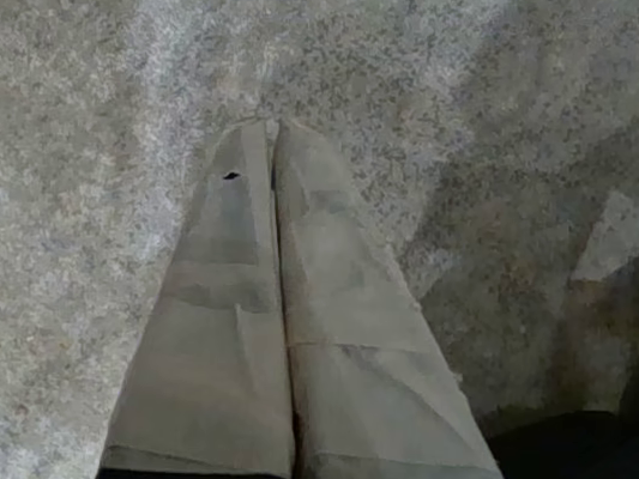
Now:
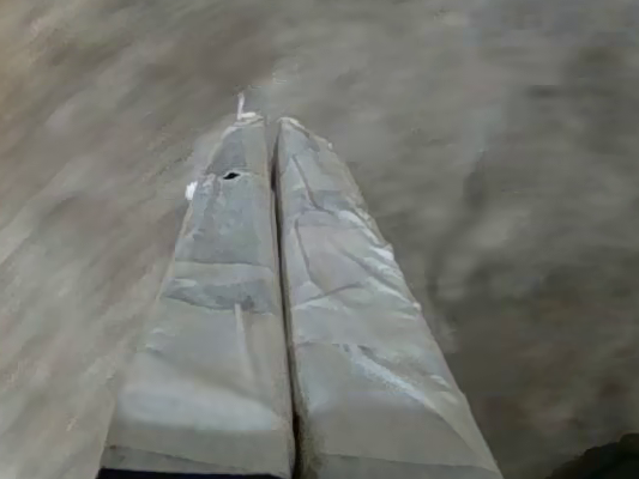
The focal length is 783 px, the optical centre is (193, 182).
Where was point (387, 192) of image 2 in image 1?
[388, 52]
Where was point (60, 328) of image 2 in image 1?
[1, 239]
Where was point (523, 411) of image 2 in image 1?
[544, 300]
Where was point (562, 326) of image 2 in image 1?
[600, 204]
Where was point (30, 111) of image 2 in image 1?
out of view
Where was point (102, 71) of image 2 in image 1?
out of view
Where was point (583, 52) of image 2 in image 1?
out of view
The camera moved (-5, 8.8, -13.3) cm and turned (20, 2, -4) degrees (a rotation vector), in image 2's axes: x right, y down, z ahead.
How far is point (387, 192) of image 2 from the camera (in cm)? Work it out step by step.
In image 1: (388, 52)
Lens distortion: small
Without the rotation = (388, 52) rotated by (-20, -2, 4) degrees = (359, 341)
Shift in y = 341 - 192 = 149 px
Pixels from centre = 341 - 182 = 159 px
Depth = (focal length * move down - pixels from centre * move ahead) / shift = (783 * 8.8 - 159 * (-13.3)) / 149 = (6890.4 - (-2114.7)) / 149 = 9005.1 / 149 = 60.4 cm
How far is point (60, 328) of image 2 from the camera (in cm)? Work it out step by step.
In image 1: (1, 239)
Lens distortion: small
Without the rotation = (1, 239) rotated by (-20, -2, 4) degrees = (-61, 518)
Shift in y = 518 - 328 = 190 px
Pixels from centre = 518 - 182 = 336 px
Depth = (focal length * move down - pixels from centre * move ahead) / shift = (783 * 8.8 - 336 * (-13.3)) / 190 = (6890.4 - (-4468.8)) / 190 = 11359.2 / 190 = 59.8 cm
